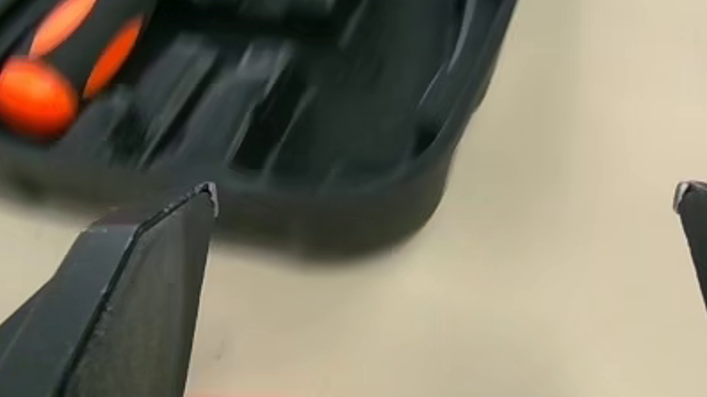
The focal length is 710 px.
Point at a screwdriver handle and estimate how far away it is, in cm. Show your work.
Pixel: (81, 45)
Edge pixels: (58, 5), (124, 62)
Size in pixels = sqrt((124 - 58)**2 + (62 - 5)**2) = 87 px
Physical size ~ 2.5 cm
Depth = focal length * physical size / size in pixels = 710 * 2.5 / 87 = 20.4 cm
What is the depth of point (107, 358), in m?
0.07
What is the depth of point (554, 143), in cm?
19.5
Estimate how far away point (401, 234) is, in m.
0.17
